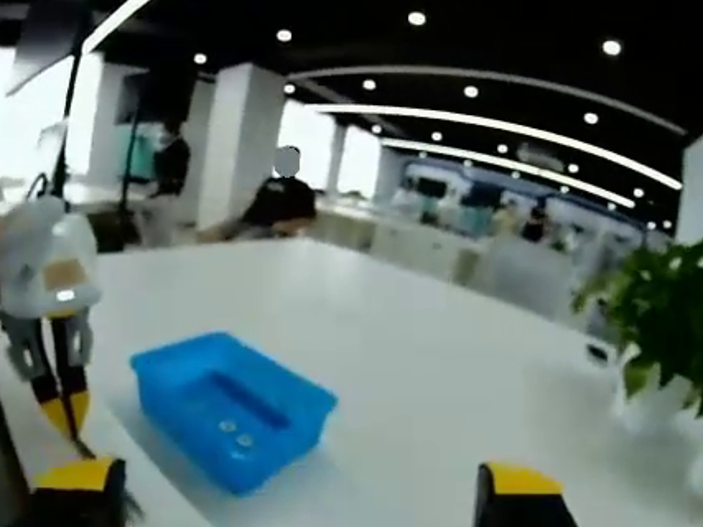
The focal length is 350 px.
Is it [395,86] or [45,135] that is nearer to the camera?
[45,135]

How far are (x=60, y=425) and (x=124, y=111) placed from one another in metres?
1.995

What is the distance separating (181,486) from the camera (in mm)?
206

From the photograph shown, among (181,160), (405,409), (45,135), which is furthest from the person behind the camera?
(181,160)

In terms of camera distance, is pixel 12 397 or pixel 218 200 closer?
pixel 12 397

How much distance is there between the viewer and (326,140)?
526.0cm

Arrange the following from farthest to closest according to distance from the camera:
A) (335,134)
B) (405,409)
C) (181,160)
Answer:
(335,134) > (181,160) > (405,409)

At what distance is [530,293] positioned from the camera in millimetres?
1478

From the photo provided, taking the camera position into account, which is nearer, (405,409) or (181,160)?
(405,409)

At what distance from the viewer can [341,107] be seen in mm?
4913

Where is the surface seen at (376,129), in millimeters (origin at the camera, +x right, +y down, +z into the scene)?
(451, -2177, 5379)

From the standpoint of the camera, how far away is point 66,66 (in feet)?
7.945

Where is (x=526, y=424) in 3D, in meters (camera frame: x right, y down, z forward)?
(0.246, 0.207, 0.395)

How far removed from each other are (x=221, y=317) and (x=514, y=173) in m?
5.377

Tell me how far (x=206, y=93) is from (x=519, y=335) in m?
4.496

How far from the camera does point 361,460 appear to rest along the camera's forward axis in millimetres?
291

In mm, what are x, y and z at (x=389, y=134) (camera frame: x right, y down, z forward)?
(665, -2108, 5420)

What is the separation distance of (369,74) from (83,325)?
458.7 cm

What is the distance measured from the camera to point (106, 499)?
0.058 metres

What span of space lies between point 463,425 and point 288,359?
0.243m

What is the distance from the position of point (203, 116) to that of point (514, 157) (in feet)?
14.832

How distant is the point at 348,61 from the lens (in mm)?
3601

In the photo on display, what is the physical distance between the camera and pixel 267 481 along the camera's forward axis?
0.783 feet
